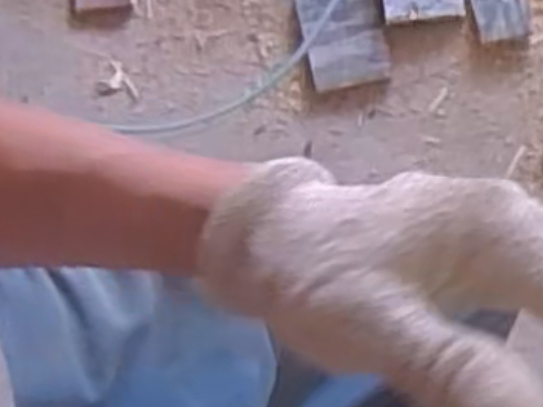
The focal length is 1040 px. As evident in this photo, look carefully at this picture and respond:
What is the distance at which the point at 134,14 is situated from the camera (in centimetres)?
159.0

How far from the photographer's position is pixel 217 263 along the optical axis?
14.04 inches

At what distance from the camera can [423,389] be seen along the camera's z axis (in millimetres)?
298

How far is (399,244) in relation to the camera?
317mm

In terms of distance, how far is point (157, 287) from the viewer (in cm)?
62.9

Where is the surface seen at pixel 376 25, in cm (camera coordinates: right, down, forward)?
(15.2, -25.4, 150.4)

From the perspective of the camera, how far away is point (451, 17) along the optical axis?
148.0 centimetres

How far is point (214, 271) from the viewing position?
0.358 metres

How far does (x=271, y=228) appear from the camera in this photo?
348 millimetres

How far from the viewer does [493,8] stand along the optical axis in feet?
4.846
